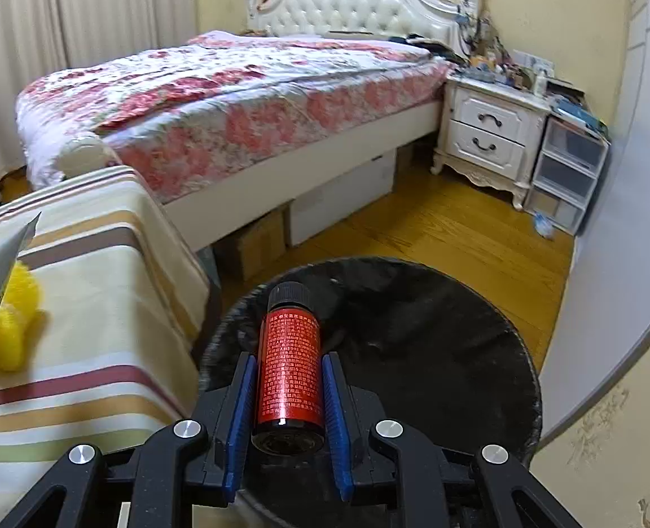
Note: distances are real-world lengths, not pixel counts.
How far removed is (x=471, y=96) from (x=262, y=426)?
1771 mm

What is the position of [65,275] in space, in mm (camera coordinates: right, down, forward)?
(-205, 7, 220)

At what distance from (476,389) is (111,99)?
37.69 inches

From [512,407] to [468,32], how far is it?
204.1 centimetres

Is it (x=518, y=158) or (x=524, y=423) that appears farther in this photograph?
(x=518, y=158)

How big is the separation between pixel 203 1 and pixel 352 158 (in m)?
2.735

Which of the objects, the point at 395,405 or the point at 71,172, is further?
the point at 71,172

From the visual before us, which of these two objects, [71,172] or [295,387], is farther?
[71,172]

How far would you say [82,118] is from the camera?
59.4 centimetres

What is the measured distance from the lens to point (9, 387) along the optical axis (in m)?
0.138

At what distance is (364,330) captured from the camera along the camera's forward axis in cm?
35.5

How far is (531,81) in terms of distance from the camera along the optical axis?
146.4 centimetres

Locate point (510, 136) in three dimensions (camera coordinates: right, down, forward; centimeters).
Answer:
(90.2, -61.1, 142.6)

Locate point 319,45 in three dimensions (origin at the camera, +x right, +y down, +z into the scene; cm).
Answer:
(-0.4, -110.8, 151.6)

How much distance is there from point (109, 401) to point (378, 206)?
1.456 metres

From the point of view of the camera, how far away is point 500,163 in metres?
1.524

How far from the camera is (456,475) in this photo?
6.5cm

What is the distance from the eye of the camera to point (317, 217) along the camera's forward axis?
1296 millimetres

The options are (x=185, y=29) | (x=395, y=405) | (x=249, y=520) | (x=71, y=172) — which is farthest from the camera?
(x=185, y=29)

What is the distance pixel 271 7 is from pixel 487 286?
2609mm

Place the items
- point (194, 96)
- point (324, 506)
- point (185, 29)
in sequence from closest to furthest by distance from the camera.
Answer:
1. point (324, 506)
2. point (194, 96)
3. point (185, 29)

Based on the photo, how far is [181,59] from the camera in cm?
138.5

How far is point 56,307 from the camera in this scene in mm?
194
